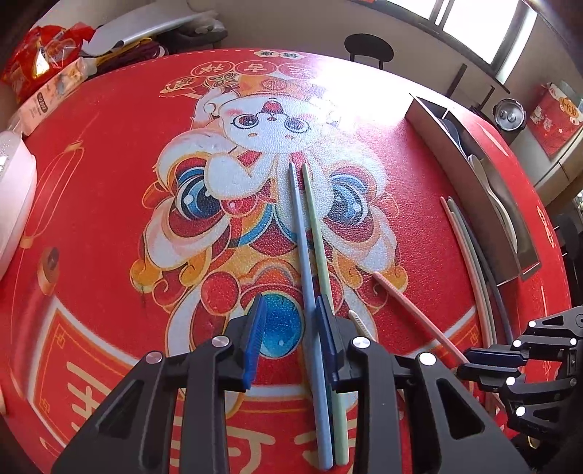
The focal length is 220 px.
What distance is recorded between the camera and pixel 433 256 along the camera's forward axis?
163mm

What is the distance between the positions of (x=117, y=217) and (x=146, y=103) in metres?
0.192

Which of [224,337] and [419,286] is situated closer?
[224,337]

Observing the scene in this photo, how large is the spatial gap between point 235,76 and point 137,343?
349 millimetres

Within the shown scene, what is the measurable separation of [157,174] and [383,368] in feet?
0.670

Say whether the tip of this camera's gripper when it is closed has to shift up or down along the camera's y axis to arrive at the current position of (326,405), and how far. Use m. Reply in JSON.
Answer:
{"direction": "down", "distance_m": 0.060}

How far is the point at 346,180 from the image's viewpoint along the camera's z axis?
18.5 centimetres

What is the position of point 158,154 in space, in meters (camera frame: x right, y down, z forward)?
(-0.124, -0.083, 0.174)

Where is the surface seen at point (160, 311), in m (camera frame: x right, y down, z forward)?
(-0.080, 0.043, 0.119)

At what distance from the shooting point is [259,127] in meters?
0.203

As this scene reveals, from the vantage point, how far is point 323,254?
14.9 centimetres

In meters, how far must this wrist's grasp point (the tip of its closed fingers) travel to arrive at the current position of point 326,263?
0.037

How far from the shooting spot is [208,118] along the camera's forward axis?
0.670 ft

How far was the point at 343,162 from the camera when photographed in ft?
0.640

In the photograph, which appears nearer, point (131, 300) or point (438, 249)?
point (131, 300)

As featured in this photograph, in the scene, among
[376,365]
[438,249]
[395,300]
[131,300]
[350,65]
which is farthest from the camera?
[350,65]

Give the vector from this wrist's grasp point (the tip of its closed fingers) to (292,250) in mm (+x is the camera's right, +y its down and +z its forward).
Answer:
(2, -29, 19)

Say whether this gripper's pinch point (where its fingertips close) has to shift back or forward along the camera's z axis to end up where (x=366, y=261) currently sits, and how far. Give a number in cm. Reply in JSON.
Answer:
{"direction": "forward", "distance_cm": 2.2}

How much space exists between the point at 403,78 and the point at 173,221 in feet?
1.902

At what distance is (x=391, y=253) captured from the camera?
15.9 centimetres

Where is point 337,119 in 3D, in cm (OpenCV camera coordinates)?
(5.7, -14.4, 23.0)

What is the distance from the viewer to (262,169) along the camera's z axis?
17.8 centimetres

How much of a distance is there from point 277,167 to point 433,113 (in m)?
0.291

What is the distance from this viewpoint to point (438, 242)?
171mm

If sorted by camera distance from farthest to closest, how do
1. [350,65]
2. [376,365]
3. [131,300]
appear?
[350,65] → [131,300] → [376,365]

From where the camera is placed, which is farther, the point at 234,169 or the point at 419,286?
the point at 234,169

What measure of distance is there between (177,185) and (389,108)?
0.312 metres
